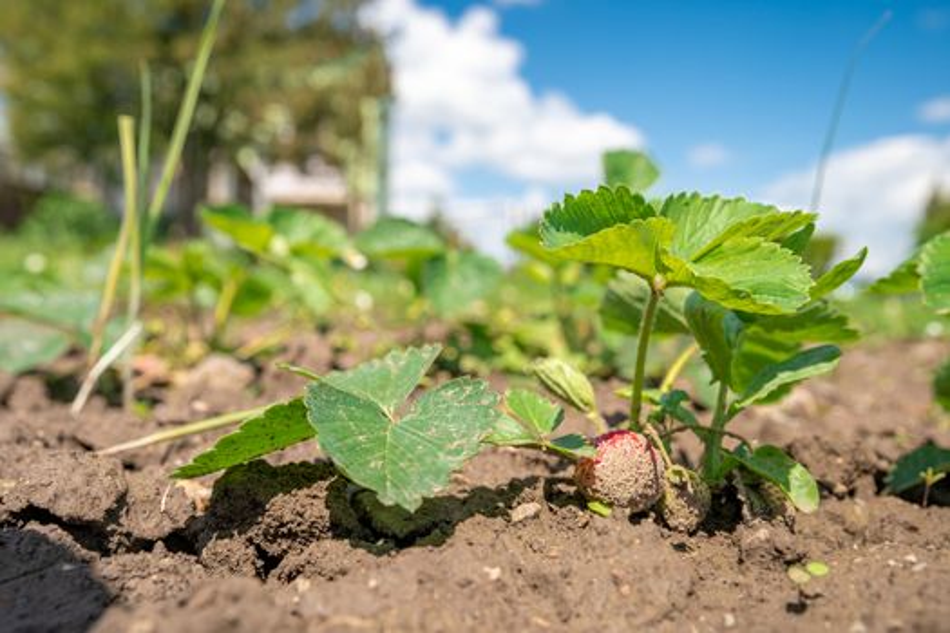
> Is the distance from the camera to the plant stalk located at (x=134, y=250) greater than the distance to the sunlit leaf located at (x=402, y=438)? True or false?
True
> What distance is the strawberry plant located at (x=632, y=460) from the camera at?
411 mm
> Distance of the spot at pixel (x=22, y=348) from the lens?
616 mm
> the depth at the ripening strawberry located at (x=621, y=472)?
410 mm
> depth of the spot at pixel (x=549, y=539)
403 mm
